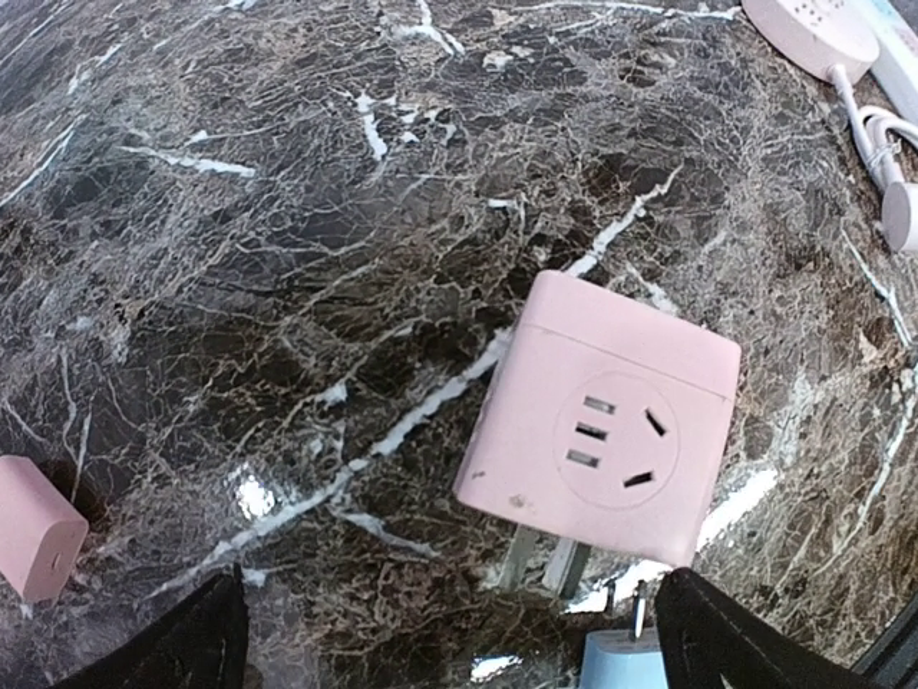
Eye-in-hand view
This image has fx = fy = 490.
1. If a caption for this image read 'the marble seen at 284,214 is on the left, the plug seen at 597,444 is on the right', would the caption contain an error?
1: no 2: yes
1
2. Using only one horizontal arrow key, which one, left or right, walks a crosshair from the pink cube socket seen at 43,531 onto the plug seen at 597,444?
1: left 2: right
2
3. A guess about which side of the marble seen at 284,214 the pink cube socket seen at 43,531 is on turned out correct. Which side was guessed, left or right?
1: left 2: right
1
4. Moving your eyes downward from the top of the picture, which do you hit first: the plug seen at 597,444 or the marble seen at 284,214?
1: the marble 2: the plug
1
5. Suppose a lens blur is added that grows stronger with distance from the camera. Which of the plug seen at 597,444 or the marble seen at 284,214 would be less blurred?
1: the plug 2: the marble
1
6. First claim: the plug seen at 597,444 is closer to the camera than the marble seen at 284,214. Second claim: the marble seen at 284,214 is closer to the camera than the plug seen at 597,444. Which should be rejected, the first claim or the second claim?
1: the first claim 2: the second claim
2
